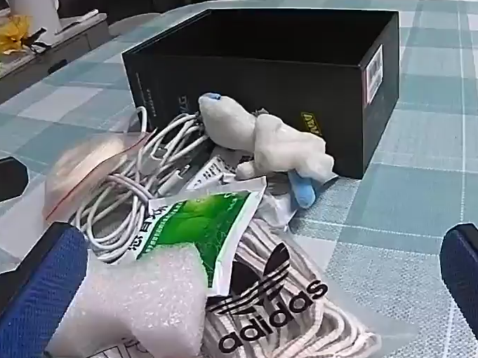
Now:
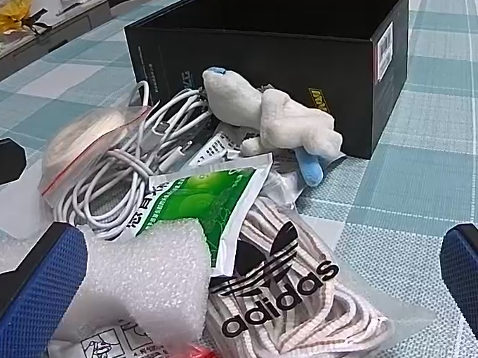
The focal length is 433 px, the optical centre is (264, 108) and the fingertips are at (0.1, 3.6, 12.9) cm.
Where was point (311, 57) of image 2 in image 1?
[302, 82]
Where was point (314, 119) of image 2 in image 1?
[306, 143]
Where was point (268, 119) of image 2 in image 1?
[261, 144]
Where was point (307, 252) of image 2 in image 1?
[299, 272]
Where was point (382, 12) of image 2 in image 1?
[371, 35]
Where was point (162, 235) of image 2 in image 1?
[161, 258]
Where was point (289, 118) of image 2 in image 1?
[282, 142]
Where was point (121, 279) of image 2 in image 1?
[122, 300]
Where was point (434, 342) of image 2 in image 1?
[421, 355]
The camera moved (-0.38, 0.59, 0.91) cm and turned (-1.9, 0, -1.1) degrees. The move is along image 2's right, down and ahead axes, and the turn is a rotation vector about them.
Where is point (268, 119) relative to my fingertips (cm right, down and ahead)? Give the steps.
Match in image 1: (261, 144)
Lens distortion: small
Without the rotation = (261, 144) rotated by (1.9, 0, 1.1) degrees = (260, 130)
Shift in y = 130 − 119 = 11 px
Pixels from centre = 130 − 108 = 22 px
Depth = (focal length × move down − pixels from centre × move ahead) / shift = (433 × 0.59 − 22 × 0.91) / 11 = (255.47 − 20.02) / 11 = 235.45 / 11 = 21.4 cm
Right of the camera = (x − centre x) × depth / focal length = (268 − 264) × 21.4 / 433 = 0.2 cm
Down from the camera = (y − centre y) × depth / focal length = (119 − 108) × 21.4 / 433 = 0.5 cm
From the fingertips = (right, down, depth) − fingertips = (0.2, 0.5, 21.4) − (0.1, 3.6, 12.9) = (0.1, -3.1, 8.5) cm
Between the fingers? no
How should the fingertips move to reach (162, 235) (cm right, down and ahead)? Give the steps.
Match in image 1: (161, 258)
Lens distortion: too large to triangulate
Depth by eye ≈ 13.8 cm
Right of the camera ≈ -3.4 cm
Down from the camera ≈ 4.3 cm
From the fingertips = (right, down, depth) − fingertips = (-3.4, 4.3, 13.8) − (0.1, 3.6, 12.9) = (-3.5, 0.7, 0.9) cm
Between the fingers? maybe
